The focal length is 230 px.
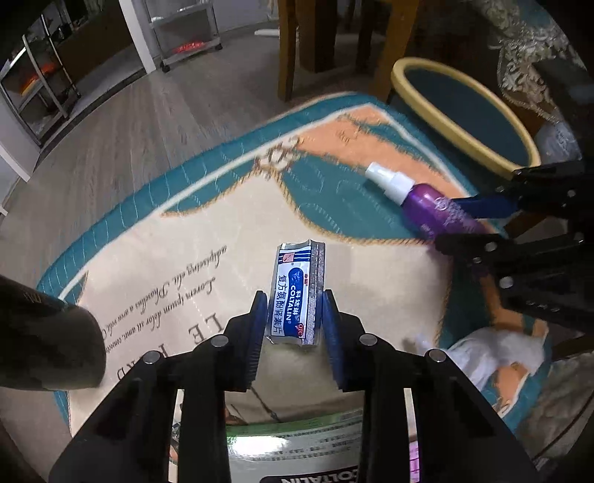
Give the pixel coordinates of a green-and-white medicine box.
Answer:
(297, 450)

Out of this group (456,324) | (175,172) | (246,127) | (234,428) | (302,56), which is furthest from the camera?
(302,56)

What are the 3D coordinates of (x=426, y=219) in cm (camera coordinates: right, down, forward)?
(9.4, -1.7, 14.3)

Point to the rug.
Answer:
[208,238]

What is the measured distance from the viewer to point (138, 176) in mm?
505

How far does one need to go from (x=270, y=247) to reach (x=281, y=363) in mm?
80

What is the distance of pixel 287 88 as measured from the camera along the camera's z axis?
55.8 centimetres

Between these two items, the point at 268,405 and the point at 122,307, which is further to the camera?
the point at 122,307

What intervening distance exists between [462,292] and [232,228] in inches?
7.35

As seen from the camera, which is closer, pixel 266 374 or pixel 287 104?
pixel 266 374

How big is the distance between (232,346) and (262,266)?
0.280 ft

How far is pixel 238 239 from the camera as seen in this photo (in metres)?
0.164

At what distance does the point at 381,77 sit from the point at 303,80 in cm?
44.6

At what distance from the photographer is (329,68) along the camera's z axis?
671mm

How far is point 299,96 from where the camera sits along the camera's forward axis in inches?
23.78

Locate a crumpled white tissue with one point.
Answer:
(498, 349)

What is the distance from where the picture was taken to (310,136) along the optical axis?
7.76 inches

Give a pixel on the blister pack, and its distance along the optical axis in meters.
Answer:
(297,294), 0.118 meters

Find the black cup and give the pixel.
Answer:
[45,342]

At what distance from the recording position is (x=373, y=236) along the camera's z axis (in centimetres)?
16.2

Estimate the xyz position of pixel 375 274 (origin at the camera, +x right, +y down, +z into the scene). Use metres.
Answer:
(0.057, 0.022, 0.151)

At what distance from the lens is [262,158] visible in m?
0.189
